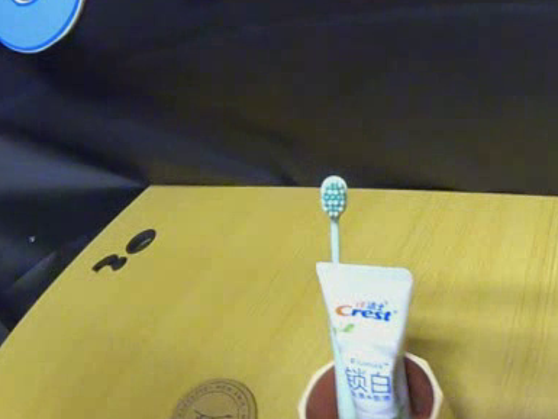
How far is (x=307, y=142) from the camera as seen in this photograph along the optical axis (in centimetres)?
51.6

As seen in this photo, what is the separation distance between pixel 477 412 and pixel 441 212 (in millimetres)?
255

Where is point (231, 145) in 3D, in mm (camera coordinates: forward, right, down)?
(586, -64, -89)

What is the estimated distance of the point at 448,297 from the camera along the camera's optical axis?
37.5 centimetres

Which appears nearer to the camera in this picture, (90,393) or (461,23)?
(461,23)

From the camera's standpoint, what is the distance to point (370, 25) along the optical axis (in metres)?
0.347

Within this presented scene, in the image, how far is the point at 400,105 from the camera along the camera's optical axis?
1.333 ft

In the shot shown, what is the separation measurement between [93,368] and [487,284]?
0.455 metres

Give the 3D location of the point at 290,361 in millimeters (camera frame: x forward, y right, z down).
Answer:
(392, 3, 149)

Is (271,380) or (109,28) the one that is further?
(109,28)

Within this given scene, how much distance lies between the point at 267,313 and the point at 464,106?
290 mm

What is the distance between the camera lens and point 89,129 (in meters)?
0.686

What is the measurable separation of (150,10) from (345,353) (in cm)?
41.2

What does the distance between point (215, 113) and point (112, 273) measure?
30.4 cm

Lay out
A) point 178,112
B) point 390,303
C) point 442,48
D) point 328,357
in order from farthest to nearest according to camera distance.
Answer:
point 178,112, point 328,357, point 442,48, point 390,303

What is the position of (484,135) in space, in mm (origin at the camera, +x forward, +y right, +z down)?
(389, 183, -79)

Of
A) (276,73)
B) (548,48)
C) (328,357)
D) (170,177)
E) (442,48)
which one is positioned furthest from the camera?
(170,177)

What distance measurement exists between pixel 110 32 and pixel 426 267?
1.500 feet

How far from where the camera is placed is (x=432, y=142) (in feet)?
1.412

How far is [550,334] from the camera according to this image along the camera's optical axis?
0.977ft

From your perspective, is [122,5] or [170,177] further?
[170,177]

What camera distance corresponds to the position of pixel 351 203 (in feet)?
1.801

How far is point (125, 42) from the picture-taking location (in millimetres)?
488
